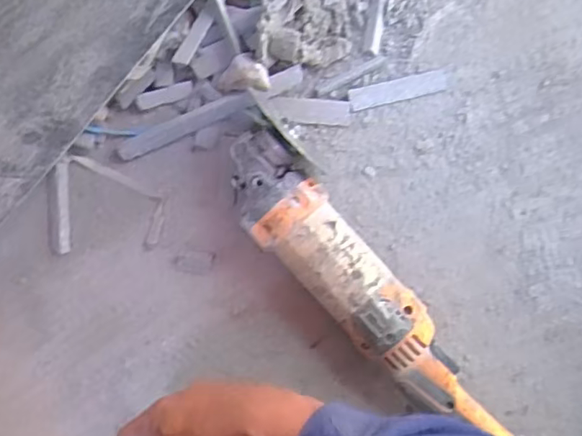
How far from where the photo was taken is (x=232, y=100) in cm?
54.0

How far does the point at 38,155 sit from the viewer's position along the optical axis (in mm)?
472

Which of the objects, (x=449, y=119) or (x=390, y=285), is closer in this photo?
(x=390, y=285)

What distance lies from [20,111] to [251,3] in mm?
231

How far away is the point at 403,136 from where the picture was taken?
551 mm

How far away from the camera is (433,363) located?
473mm

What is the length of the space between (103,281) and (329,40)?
31.9 centimetres

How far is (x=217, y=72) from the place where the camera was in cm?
54.7

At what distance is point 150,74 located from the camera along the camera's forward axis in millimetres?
541

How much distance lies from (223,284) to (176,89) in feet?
0.644

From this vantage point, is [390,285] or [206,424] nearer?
[206,424]

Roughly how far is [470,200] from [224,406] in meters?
0.316

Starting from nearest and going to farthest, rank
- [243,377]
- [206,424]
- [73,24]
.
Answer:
[206,424] < [73,24] < [243,377]

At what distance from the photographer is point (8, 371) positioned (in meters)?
0.528

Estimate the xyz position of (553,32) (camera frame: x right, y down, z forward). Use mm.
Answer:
(263, -186, 564)

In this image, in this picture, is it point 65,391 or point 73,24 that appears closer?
point 73,24

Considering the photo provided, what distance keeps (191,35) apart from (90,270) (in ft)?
0.793

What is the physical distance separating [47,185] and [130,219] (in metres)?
0.085

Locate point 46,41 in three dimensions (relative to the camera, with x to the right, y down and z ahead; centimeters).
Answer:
(-19.6, -14.2, 45.2)

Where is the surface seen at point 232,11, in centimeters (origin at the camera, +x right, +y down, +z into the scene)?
(-5.6, -19.8, 54.0)

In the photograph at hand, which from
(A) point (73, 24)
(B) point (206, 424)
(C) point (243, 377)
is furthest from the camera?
(C) point (243, 377)

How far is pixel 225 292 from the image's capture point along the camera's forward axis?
0.534 metres

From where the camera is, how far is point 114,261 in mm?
536
